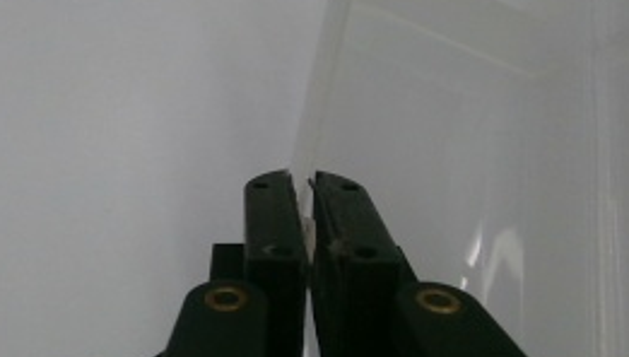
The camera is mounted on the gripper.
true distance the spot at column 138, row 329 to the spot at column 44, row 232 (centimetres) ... 3.7
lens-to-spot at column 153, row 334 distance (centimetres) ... 13.2
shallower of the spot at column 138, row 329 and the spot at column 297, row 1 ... spot at column 138, row 329
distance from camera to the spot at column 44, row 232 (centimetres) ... 13.5
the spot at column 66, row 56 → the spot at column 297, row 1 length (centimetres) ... 8.3
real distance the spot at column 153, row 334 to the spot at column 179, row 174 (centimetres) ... 4.6
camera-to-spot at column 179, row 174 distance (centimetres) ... 15.2
